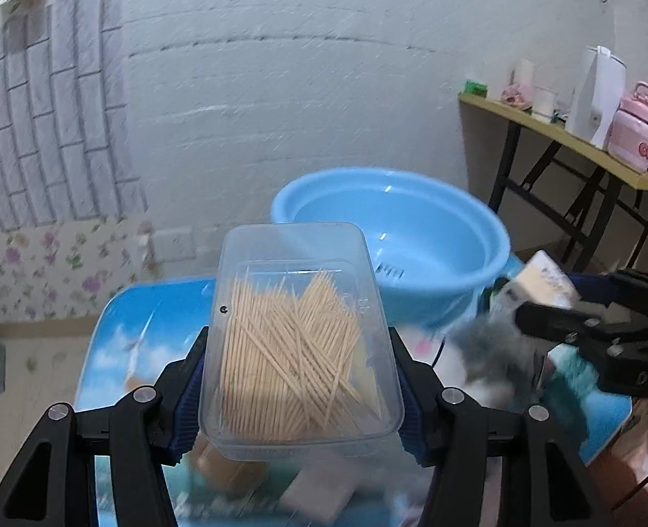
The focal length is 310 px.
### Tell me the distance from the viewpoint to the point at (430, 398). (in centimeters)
7.5 centimeters

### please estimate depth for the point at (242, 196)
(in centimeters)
76.4 centimeters

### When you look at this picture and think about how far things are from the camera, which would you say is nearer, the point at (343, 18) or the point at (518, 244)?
The point at (343, 18)

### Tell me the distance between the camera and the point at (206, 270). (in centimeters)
86.5 centimeters

